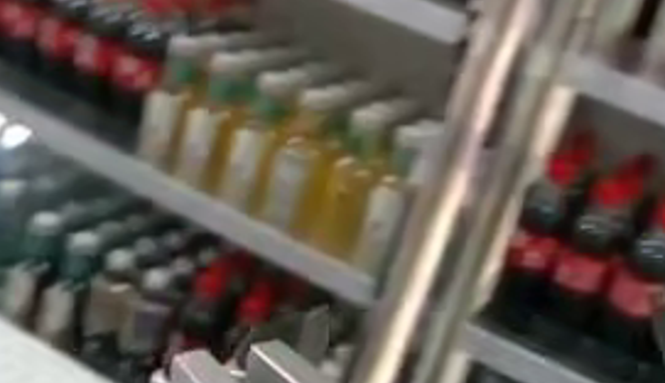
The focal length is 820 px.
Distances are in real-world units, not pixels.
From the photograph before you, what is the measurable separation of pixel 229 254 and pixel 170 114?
0.232 metres

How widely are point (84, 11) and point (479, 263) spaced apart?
2.268ft

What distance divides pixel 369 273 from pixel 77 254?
468 millimetres

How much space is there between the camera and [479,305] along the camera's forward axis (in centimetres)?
102.9

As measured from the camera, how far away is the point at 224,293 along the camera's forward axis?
1215mm

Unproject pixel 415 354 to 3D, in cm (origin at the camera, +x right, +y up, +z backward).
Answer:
(10.3, -19.6, -99.4)

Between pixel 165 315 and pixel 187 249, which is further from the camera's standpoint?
pixel 187 249

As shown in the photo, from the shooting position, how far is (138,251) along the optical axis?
1.313m

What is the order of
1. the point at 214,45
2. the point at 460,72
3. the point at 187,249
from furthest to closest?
the point at 187,249
the point at 214,45
the point at 460,72

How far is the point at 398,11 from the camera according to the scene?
102.9cm

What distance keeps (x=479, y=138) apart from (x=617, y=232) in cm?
22.1

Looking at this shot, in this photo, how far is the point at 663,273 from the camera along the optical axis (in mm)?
920

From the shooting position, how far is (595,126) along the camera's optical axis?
122.2 centimetres

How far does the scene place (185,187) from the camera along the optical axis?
1.184 m

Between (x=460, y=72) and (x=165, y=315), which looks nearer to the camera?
(x=460, y=72)

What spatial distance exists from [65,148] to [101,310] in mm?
242

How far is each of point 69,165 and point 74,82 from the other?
249 millimetres

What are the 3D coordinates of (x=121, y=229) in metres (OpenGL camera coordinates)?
(-0.326, -0.058, -1.370)

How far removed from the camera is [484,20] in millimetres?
850

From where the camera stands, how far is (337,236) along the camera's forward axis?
1.110 metres

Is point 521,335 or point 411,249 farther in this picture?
point 521,335

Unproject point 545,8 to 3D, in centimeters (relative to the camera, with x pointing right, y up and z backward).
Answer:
(24.0, 20.6, -88.2)

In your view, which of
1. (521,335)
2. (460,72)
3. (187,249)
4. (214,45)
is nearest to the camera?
(460,72)
